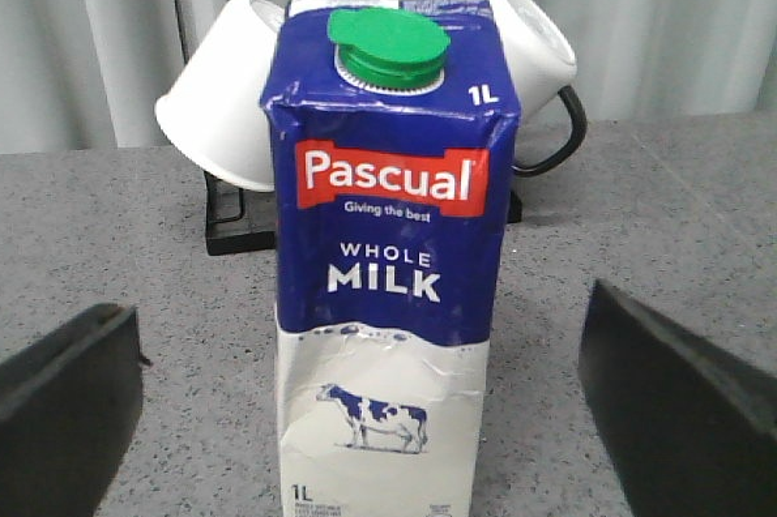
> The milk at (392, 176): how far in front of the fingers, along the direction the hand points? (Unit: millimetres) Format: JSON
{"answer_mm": 74}
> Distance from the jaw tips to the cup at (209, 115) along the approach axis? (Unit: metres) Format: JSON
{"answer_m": 0.258}
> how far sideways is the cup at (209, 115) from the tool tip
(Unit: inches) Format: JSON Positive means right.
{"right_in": -3.2}
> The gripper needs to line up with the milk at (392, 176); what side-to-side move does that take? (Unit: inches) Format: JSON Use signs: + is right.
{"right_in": 0.4}
